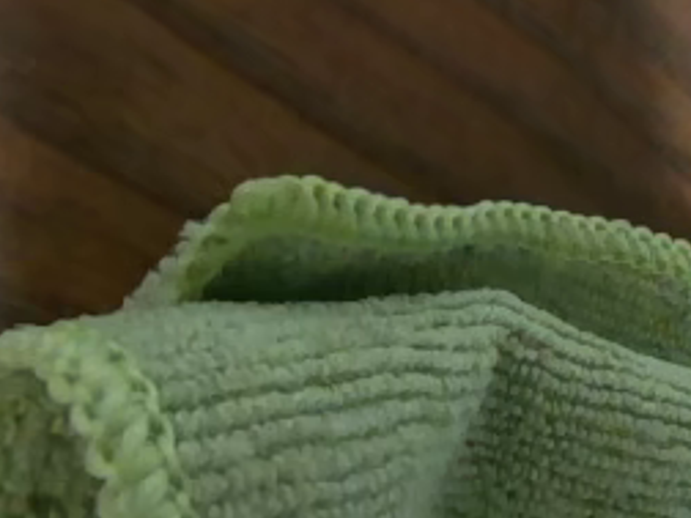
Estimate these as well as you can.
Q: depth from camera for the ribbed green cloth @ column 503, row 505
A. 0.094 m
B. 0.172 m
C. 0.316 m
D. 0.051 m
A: A. 0.094 m
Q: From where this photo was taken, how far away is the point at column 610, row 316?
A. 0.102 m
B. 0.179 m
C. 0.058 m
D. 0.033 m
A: A. 0.102 m
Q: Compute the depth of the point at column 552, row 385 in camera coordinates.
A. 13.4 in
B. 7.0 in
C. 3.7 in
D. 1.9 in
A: C. 3.7 in
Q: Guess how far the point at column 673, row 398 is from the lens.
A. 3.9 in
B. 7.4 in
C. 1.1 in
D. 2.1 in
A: A. 3.9 in
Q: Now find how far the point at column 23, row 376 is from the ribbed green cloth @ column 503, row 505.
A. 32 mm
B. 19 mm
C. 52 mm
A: C. 52 mm
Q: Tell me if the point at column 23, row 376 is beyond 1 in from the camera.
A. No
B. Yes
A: B. Yes
